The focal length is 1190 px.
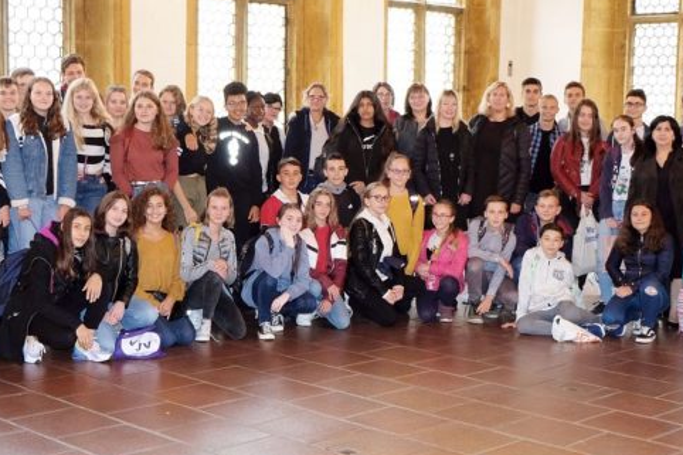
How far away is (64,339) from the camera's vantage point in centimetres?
601

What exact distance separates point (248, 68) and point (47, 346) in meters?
4.65

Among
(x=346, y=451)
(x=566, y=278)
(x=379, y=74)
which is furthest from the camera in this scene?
(x=379, y=74)

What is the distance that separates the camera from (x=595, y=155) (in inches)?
303

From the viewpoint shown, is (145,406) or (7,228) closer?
(145,406)

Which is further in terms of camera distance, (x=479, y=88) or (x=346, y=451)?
(x=479, y=88)

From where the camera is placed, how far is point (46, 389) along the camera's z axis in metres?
5.44

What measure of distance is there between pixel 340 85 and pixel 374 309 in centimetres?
375

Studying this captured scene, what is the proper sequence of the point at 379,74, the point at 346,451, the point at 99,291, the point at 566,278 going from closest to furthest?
the point at 346,451 → the point at 99,291 → the point at 566,278 → the point at 379,74

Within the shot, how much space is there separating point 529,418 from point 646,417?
519 millimetres

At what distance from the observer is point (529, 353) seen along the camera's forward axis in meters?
6.55

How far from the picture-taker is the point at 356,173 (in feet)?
25.8

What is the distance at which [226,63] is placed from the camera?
399 inches

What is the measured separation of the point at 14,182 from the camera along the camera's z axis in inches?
252

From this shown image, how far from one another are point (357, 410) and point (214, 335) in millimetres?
1870

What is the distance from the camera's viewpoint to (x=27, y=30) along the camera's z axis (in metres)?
8.84

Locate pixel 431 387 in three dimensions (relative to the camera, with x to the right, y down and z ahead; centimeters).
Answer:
(42, 76, 567)

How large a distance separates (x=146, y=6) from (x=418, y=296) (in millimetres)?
3328

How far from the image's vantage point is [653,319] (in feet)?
23.3

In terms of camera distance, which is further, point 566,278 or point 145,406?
point 566,278

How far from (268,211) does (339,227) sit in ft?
1.55

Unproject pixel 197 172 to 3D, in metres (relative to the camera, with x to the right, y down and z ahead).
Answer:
(-0.90, -0.35, 7.43)

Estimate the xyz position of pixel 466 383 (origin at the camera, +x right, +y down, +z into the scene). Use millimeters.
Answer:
(604, 750, 5777)
